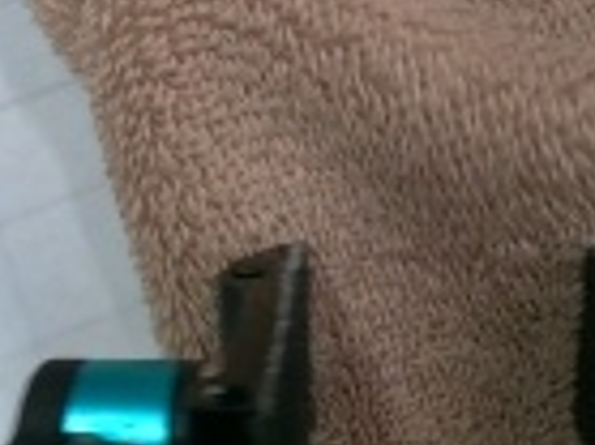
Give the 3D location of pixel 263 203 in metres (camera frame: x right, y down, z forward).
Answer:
(-0.004, -0.002, 0.110)

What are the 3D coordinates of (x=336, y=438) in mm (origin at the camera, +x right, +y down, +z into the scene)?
(4, 23, 97)

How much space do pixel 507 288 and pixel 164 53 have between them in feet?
0.165

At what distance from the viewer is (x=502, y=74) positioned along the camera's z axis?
0.103 meters

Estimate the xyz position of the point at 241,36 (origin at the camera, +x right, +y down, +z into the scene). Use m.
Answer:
(-0.006, -0.022, 0.114)

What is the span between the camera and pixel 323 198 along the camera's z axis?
0.362 feet

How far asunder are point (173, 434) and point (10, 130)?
75 mm

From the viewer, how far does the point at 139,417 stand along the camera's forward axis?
0.078 metres

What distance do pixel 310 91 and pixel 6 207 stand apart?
4.9 centimetres

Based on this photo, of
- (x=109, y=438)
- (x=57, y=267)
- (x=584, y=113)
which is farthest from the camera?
(x=57, y=267)

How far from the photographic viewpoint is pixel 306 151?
0.112 metres

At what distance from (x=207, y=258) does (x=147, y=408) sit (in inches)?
1.23

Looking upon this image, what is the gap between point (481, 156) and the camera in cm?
10.3

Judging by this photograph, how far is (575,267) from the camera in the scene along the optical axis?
0.100 m

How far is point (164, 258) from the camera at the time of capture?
0.357ft

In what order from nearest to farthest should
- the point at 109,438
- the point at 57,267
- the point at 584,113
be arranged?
the point at 109,438
the point at 584,113
the point at 57,267

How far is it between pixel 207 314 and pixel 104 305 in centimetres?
1.8

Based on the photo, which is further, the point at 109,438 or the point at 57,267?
the point at 57,267

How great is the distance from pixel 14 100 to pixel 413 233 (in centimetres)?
6.7

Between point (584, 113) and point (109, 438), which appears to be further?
point (584, 113)

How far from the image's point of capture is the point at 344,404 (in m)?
0.098

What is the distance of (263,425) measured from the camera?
0.075 metres

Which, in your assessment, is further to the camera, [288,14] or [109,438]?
[288,14]
